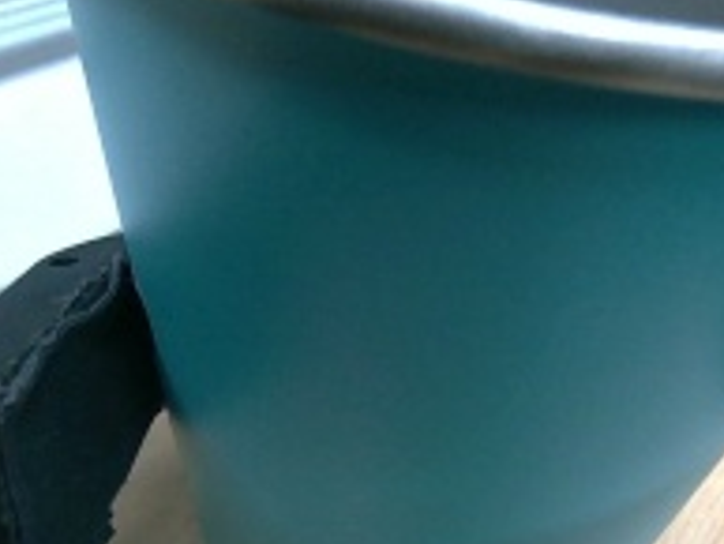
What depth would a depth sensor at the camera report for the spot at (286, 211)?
5 centimeters.
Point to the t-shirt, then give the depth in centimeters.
This photo doesn't show any t-shirt.
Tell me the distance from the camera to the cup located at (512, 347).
6 centimeters.
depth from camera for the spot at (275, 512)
8 centimeters.
